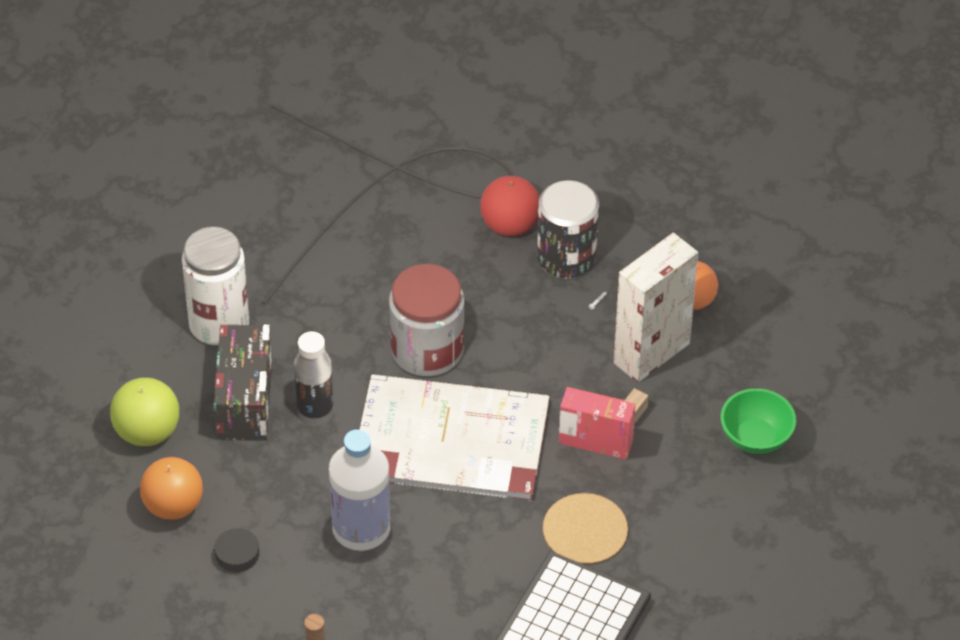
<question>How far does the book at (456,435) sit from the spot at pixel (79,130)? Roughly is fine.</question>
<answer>~0.7 meters</answer>
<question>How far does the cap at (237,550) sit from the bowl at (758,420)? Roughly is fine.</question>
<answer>~0.6 meters</answer>
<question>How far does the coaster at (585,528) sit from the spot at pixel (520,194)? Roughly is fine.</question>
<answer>~0.5 meters</answer>
